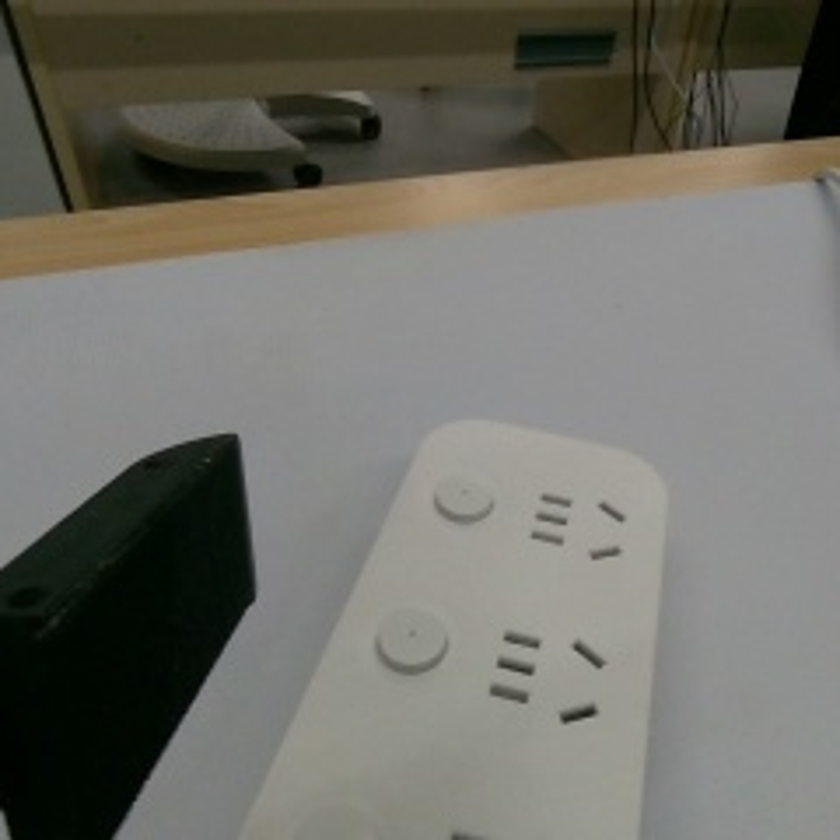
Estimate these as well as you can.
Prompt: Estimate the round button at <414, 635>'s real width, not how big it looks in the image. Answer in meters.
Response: 0.014 m

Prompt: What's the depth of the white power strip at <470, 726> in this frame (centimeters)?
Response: 14.5 cm

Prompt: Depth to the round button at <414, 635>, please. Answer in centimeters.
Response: 15.7 cm

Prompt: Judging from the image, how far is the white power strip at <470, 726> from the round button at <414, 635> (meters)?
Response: 0.022 m

